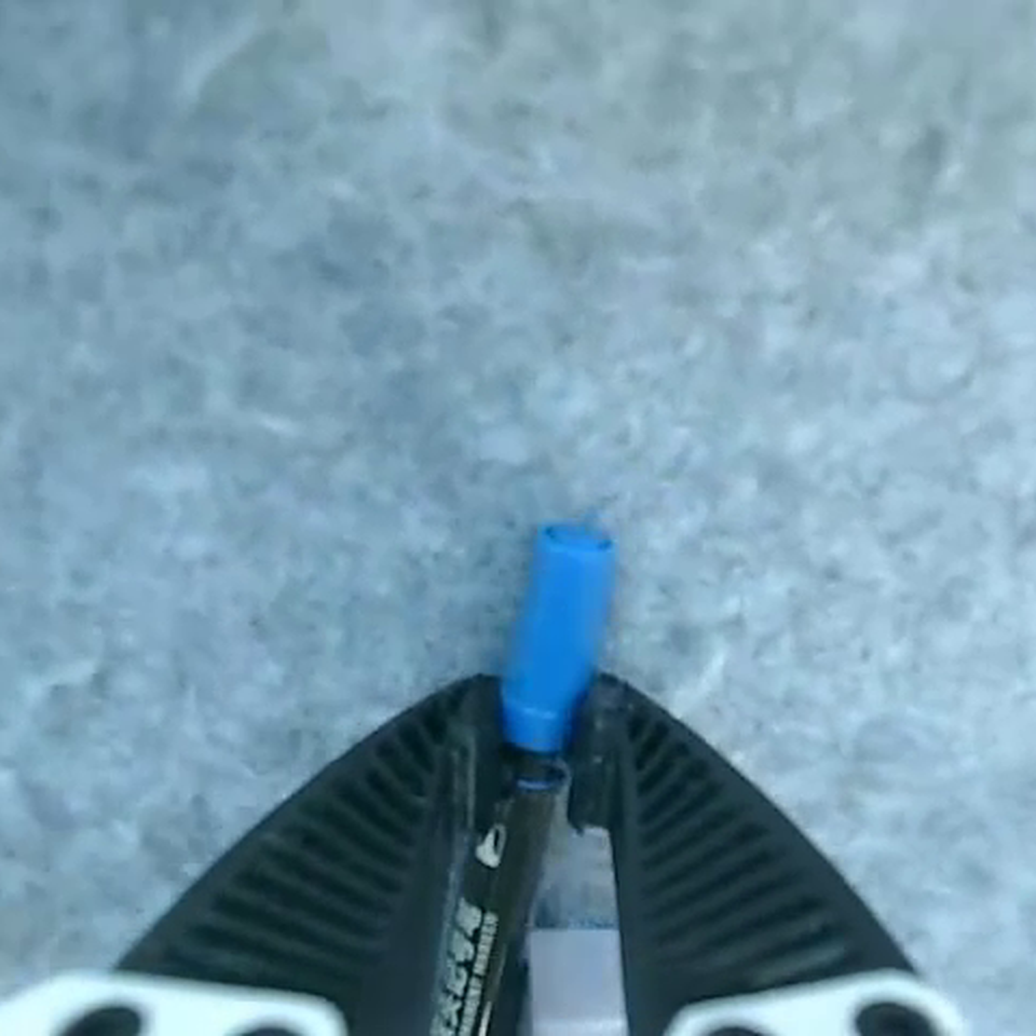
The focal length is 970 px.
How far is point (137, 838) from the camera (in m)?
0.127
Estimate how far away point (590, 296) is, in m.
0.099
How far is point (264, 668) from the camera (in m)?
0.117
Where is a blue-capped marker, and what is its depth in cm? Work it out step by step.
Pixel: (557, 616)
Edges: (528, 749), (585, 527)
Span in the image = sqrt((585 - 528)^2 + (749 - 527)^2) = 229 px
Real span ≈ 2.7 cm
Distance = focal length * real span / span in the image = 970 * 2.7 / 229 = 11.4 cm
